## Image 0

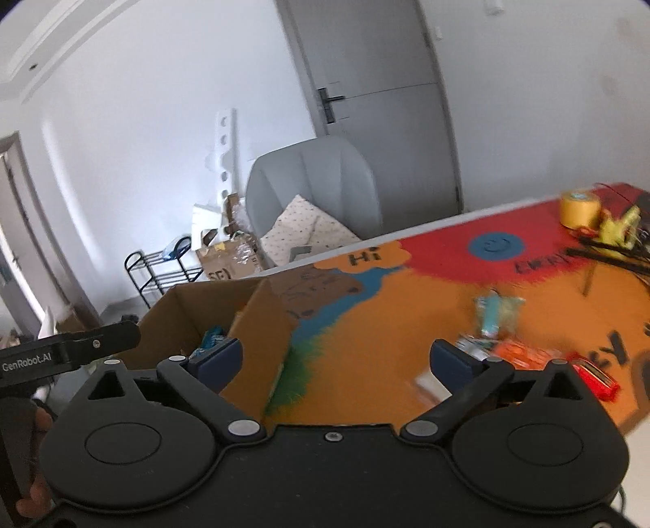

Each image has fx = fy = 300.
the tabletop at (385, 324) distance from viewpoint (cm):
36.1
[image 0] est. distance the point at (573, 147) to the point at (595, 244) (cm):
67.8
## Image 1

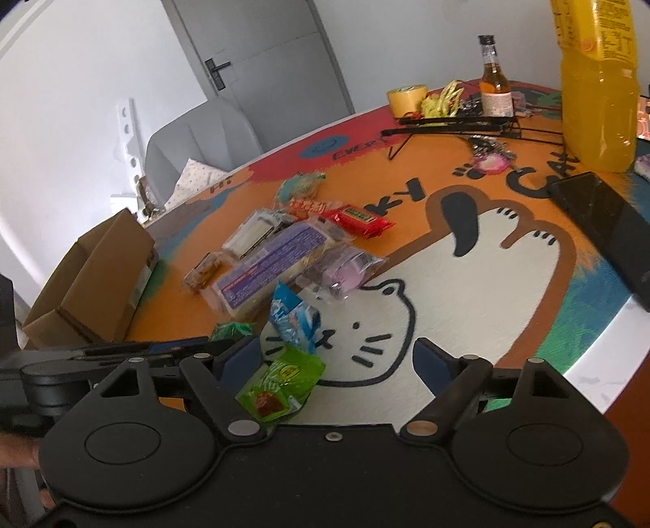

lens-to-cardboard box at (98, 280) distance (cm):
28.2
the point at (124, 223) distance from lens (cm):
35.1
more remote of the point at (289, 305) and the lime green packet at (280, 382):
point at (289, 305)
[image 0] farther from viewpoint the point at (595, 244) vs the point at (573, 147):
point at (573, 147)
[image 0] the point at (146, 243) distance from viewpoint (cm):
203.6
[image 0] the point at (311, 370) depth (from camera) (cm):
32.8
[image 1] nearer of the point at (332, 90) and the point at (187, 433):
point at (187, 433)
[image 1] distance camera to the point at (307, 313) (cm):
21.0
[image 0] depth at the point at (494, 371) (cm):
7.8
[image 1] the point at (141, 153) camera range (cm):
158.2
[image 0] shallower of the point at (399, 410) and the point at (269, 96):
point at (399, 410)
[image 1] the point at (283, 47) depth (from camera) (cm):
155.8
